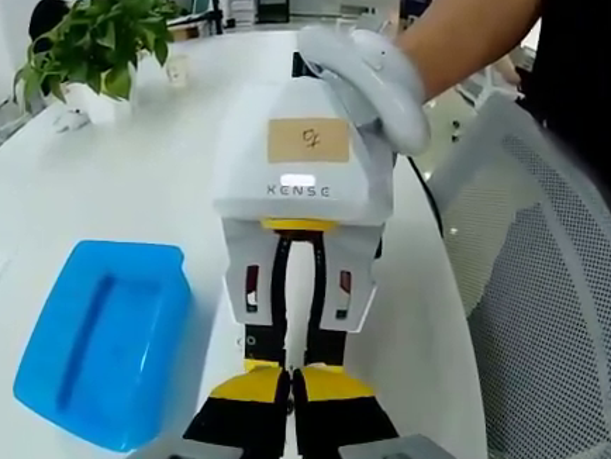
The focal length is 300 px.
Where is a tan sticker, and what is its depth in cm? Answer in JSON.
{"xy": [300, 140], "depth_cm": 8.8}
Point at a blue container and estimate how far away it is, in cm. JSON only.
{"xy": [96, 366], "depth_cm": 20.2}
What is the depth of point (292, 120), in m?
0.089
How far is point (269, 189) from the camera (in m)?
0.089
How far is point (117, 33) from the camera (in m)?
0.370
